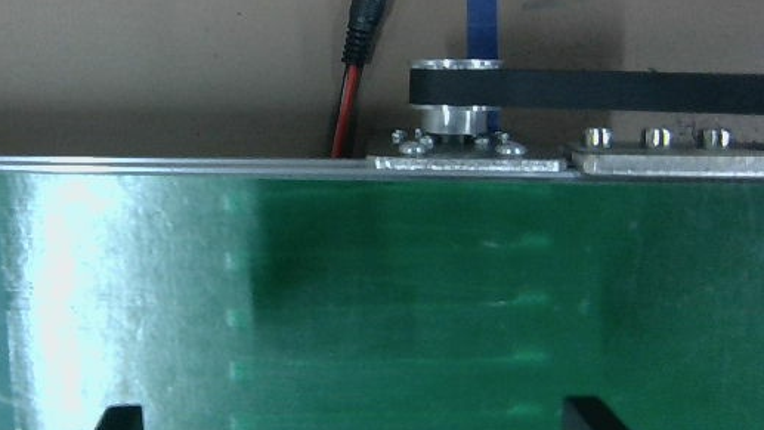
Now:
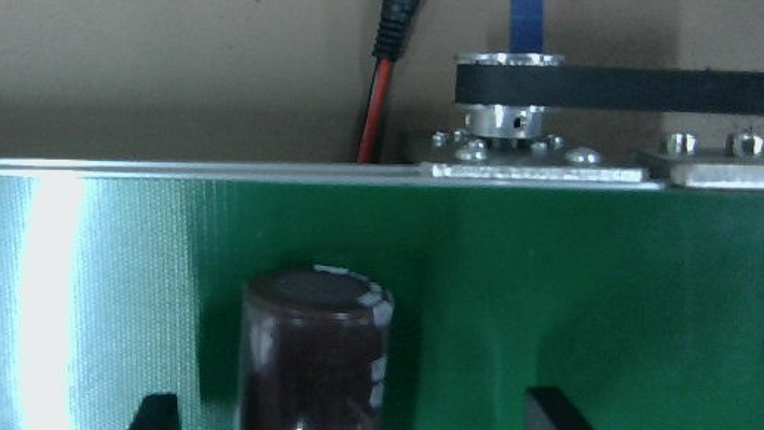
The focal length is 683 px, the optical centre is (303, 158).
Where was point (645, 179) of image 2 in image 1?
[562, 169]
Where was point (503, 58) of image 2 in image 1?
[447, 63]
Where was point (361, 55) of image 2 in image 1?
[333, 61]
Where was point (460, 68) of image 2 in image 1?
[412, 73]
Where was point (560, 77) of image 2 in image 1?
[499, 79]
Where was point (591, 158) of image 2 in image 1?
[517, 151]
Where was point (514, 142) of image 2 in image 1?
[461, 138]
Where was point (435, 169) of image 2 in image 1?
[377, 161]
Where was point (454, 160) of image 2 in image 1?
[396, 154]
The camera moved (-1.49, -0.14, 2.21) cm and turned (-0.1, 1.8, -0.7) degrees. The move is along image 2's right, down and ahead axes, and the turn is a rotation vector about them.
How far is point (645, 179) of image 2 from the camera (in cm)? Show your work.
In image 1: (562, 169)
Lens distortion: small
With the camera's turn undone = (562, 169) rotated by (0.1, -1.8, 0.7) degrees = (538, 171)
Parallax in x = 538 - 645 = -107 px
Pixels from centre = 538 - 303 = 235 px
Depth = (focal length * move right - pixels from centre * move ahead) / parallax = (683 * (-1.49) - 235 * 2.21) / (-107) = (-1017.67 - 519.35) / (-107) = -1537.02 / (-107) = 14.4 cm
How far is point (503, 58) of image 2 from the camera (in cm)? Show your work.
In image 1: (447, 63)
Lens distortion: small
With the camera's turn undone = (447, 63) rotated by (0.1, -1.8, 0.7) degrees = (426, 64)
Parallax in x = 426 - 503 = -77 px
Pixels from centre = 426 - 303 = 123 px
Depth = (focal length * move right - pixels from centre * move ahead) / parallax = (683 * (-1.49) - 123 * 2.21) / (-77) = (-1017.67 - 271.83) / (-77) = -1289.5 / (-77) = 16.7 cm
